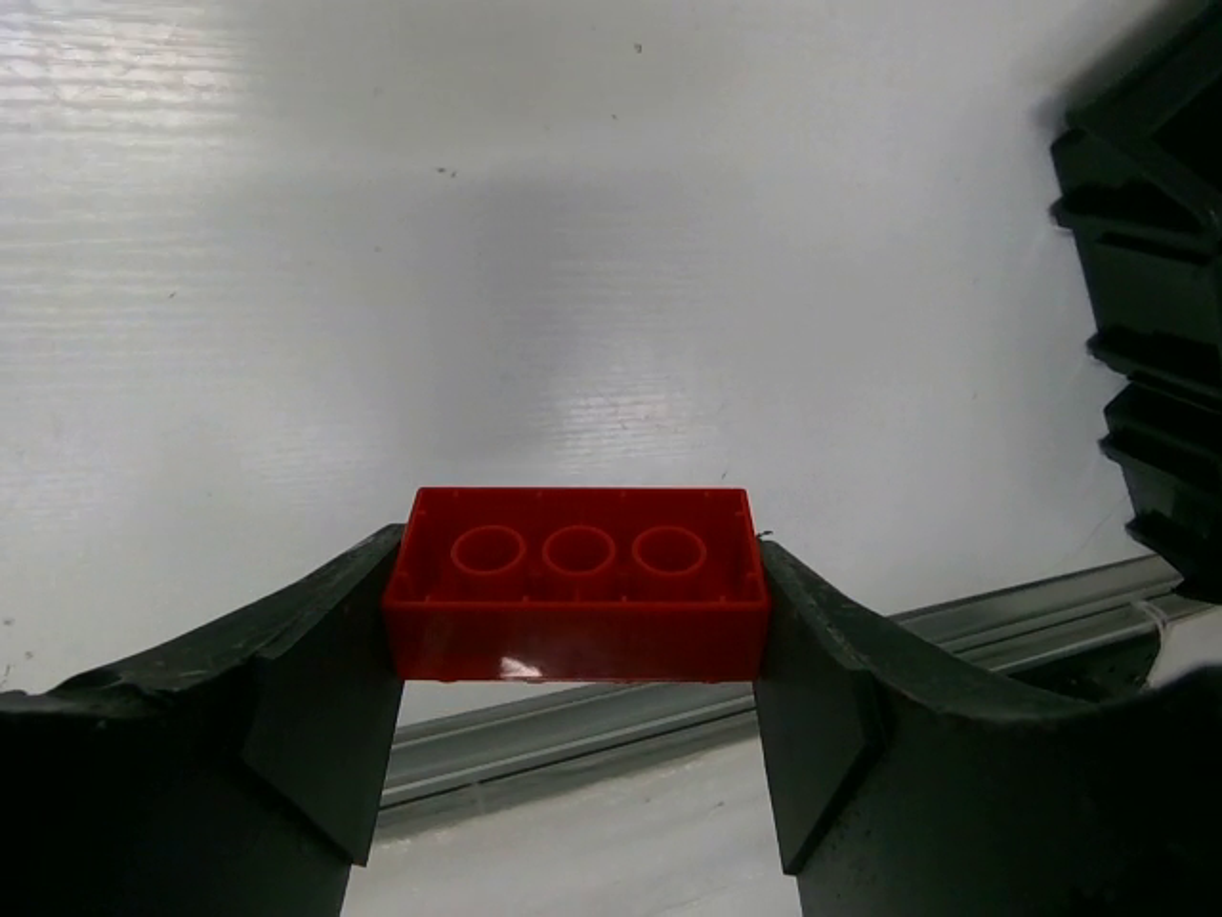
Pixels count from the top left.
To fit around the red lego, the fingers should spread 3 centimeters.
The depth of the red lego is 13 centimeters.
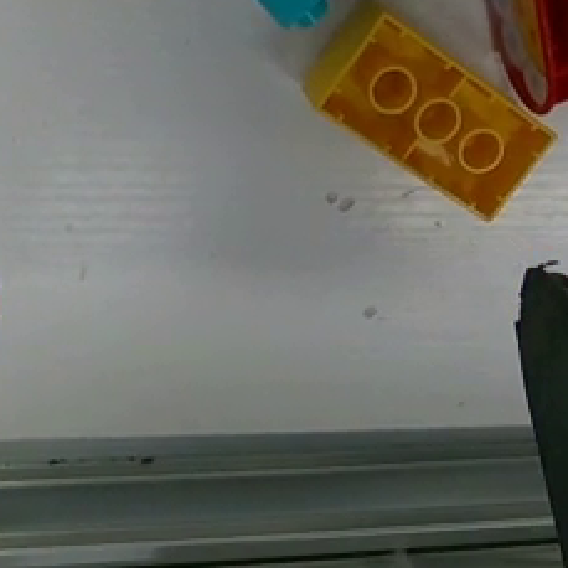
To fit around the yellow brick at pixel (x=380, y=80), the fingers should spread 3 centimeters.
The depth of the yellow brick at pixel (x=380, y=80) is 26 centimeters.
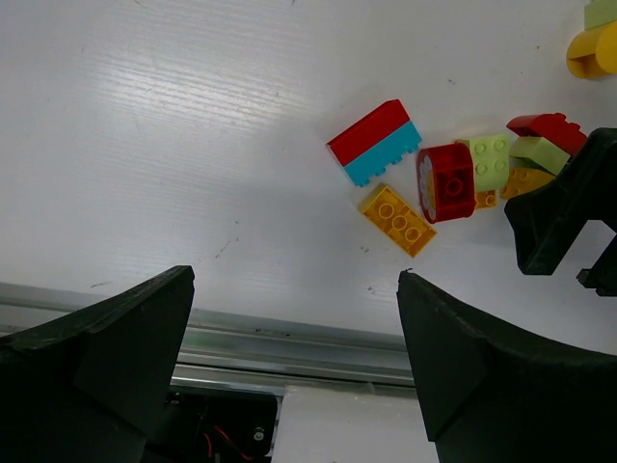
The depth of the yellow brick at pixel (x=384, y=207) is 32 centimeters.
